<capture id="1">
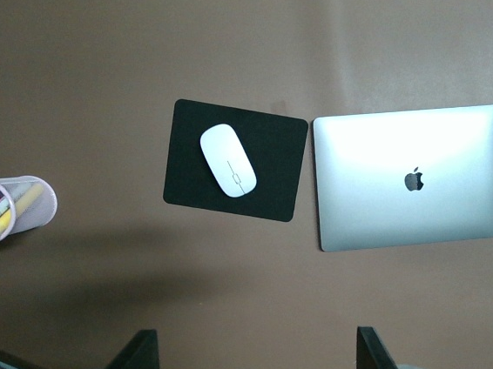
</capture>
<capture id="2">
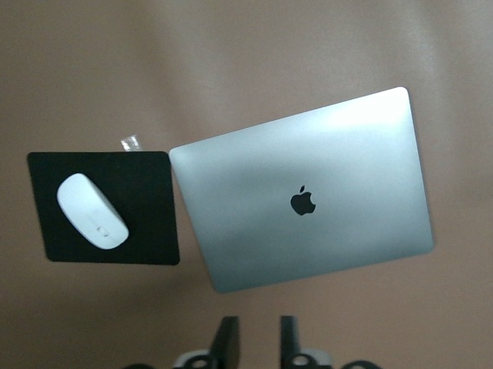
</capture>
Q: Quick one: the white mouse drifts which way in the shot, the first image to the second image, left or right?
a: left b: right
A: a
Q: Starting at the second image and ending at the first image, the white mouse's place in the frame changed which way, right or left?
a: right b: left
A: a
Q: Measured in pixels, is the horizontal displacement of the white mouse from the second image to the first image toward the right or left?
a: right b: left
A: a
